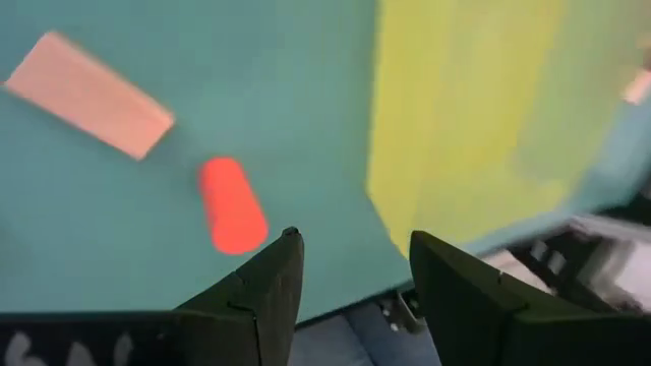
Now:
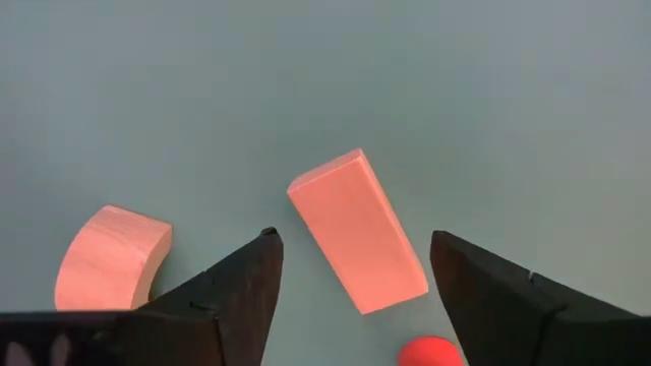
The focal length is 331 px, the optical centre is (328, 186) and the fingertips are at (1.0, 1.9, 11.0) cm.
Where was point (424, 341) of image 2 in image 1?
[211, 163]
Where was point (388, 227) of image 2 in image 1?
[106, 83]
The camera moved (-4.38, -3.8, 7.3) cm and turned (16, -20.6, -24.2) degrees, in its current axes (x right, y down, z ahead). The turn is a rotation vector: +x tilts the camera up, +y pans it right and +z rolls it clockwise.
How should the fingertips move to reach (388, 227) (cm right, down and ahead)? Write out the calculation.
Same point in image 1: (106, 83)
Lens distortion: small
Without the rotation = (106, 83) rotated by (-16, 20.6, 24.2) degrees = (287, 140)
Disparity in x = 287 - 388 = -101 px
Pixels from centre = 287 - 328 = -41 px
Depth = (focal length * move right - pixels from centre * move ahead) / disparity = (331 * (-4.38) - (-41) * 7.3) / (-101) = (-1449.78 - (-299.3)) / (-101) = -1150.48 / (-101) = 11.4 cm
Right of the camera = (x - centre x) * depth / focal length = (388 - 328) * 11.4 / 331 = 2.1 cm
Down from the camera = (y - centre y) * depth / focal length = (227 - 186) * 11.4 / 331 = 1.4 cm
From the fingertips = (right, down, depth) - fingertips = (2.1, 1.4, 11.4) - (1.0, 1.9, 11.0) = (1.1, -0.5, 0.4) cm
Between the fingers? maybe
